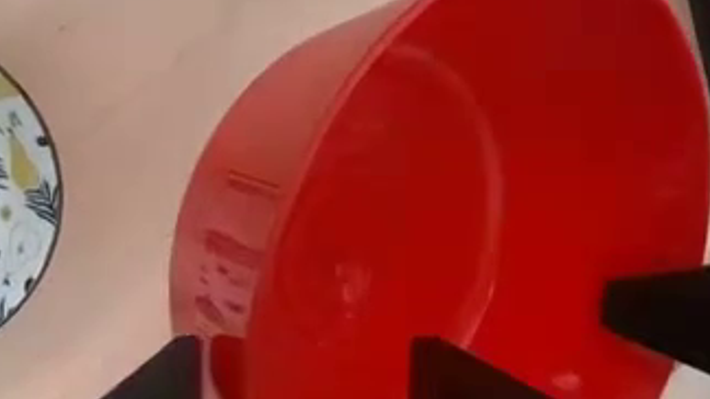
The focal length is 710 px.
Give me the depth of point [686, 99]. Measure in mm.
approx. 156mm
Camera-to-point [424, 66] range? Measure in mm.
approx. 156mm
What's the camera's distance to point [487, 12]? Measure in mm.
approx. 142mm
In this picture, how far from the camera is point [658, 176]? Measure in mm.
approx. 169mm
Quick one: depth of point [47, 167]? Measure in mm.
approx. 238mm
